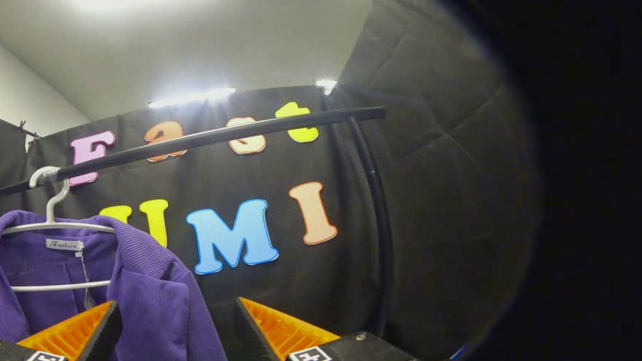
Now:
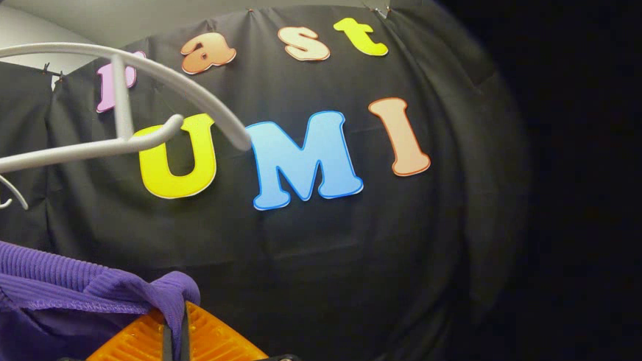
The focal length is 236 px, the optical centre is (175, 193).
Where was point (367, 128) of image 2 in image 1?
[285, 209]
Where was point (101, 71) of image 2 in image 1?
[74, 144]
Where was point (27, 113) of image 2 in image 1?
[4, 172]
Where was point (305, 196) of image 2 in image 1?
[234, 263]
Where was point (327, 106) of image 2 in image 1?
[256, 194]
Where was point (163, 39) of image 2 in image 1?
[131, 120]
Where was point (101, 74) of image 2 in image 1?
[74, 147]
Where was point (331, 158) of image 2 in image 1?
[254, 236]
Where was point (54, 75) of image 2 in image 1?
[28, 134]
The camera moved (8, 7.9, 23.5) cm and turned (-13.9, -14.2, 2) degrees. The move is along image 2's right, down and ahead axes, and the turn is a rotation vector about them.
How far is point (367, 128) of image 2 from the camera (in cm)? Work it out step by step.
Match in image 1: (285, 209)
Lens distortion: too large to triangulate
Depth by eye: about 51.5 cm
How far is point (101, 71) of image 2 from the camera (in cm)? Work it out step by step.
Match in image 1: (74, 144)
Lens distortion: too large to triangulate
Depth by eye: about 97.7 cm
